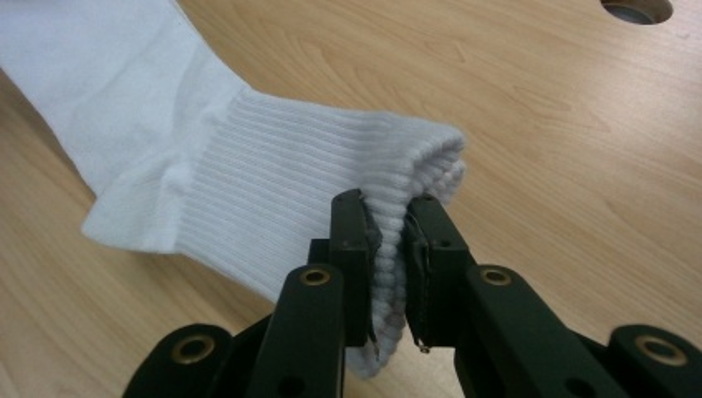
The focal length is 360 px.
Tell me which of the spot at pixel column 328, row 281 and the spot at pixel column 317, row 219 is more distant from the lens. Answer: the spot at pixel column 317, row 219
